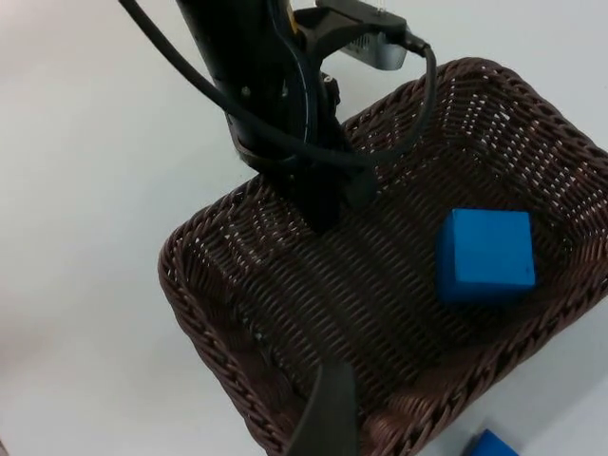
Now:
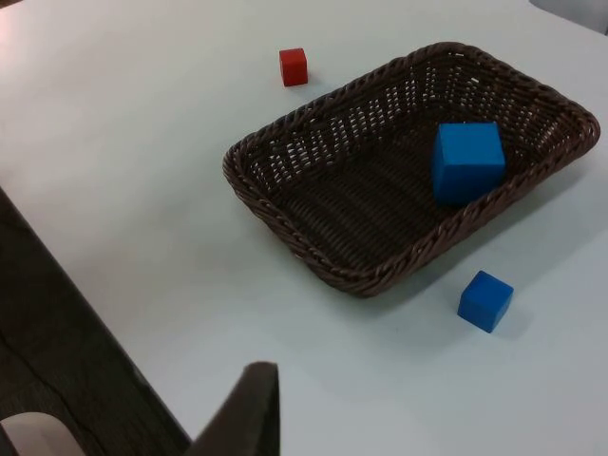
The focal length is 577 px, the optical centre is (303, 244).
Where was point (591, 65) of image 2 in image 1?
out of view
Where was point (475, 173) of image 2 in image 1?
[494, 288]
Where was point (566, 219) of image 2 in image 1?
[598, 327]
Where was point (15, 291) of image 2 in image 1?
out of view
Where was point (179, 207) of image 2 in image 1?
[109, 278]
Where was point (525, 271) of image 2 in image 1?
[541, 408]
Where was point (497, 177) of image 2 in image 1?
[522, 292]
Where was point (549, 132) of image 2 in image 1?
[593, 209]
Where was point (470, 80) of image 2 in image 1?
[498, 113]
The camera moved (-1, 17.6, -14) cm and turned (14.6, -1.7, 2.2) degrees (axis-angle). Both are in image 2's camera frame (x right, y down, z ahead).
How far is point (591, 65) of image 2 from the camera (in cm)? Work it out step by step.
Same point in image 1: out of view, so can't triangulate
Depth ≈ 67.8 cm
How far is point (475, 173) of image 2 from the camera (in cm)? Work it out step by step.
Same point in image 1: (494, 288)
Lens distortion: small
Without the rotation = (494, 288) rotated by (-14.6, 1.7, -2.2) degrees = (529, 435)
Parallax in y = 435 − 173 = 262 px
Pixels from centre = 435 − 244 = 191 px
Depth = (focal length × move down − pixels from centre × move ahead) / parallax = (577 × 17.6 − 191 × (-14)) / 262 = (10155.2 − (-2674)) / 262 = 12829.2 / 262 = 49.0 cm
